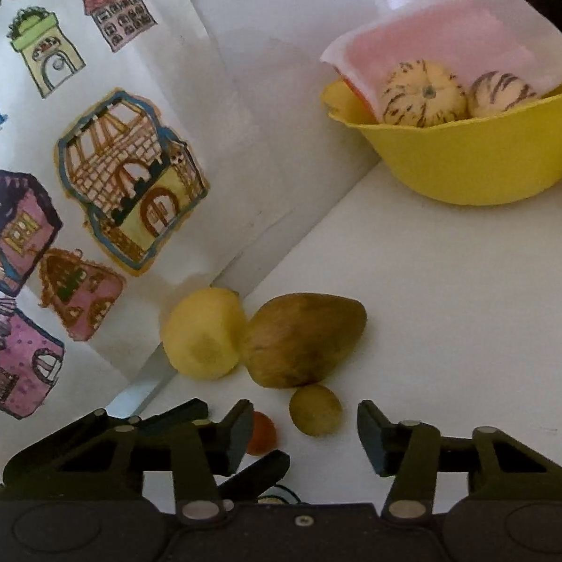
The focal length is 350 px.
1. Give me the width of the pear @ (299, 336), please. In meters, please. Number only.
0.062
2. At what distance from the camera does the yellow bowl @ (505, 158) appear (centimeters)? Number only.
16.3
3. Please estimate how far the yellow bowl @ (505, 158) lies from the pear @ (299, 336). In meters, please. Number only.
0.157
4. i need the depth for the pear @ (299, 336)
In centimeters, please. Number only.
17.5
